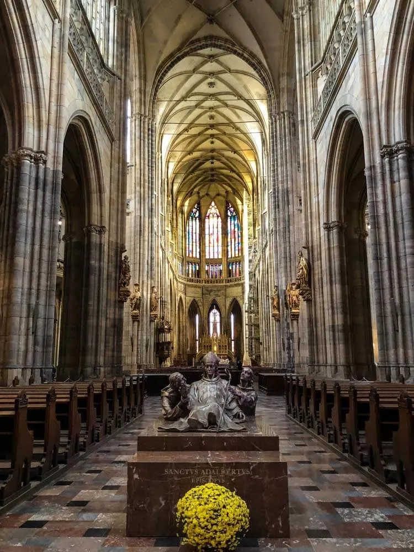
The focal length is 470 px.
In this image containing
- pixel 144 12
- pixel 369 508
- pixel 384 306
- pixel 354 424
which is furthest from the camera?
pixel 144 12

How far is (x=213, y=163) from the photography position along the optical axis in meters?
47.5

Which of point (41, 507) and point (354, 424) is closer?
point (41, 507)

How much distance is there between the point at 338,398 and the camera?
24.6 feet

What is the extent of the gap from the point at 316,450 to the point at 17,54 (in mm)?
10167

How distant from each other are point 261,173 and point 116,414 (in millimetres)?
31677

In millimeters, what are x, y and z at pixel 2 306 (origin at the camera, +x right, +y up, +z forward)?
(-4395, -658, 10000)

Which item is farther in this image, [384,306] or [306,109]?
[306,109]

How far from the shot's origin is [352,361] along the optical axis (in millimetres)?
14812

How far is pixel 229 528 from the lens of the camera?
3031 millimetres

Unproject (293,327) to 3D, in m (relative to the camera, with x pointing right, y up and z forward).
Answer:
(4.52, -2.67, 24.33)

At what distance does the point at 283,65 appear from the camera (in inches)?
1096

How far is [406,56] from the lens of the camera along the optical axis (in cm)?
1017

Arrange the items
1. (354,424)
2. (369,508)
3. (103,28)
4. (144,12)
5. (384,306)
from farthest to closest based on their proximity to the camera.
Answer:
1. (144,12)
2. (103,28)
3. (384,306)
4. (354,424)
5. (369,508)

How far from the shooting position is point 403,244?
33.0 ft

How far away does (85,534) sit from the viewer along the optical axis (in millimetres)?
4055

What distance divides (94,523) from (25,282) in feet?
22.4

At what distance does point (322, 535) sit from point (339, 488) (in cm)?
152

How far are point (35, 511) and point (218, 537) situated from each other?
251cm

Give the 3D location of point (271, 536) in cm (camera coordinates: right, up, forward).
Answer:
(55, -221, 396)

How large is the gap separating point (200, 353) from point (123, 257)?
95.6 feet

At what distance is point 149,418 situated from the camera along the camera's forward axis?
40.6 ft

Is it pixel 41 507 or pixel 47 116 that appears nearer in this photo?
pixel 41 507
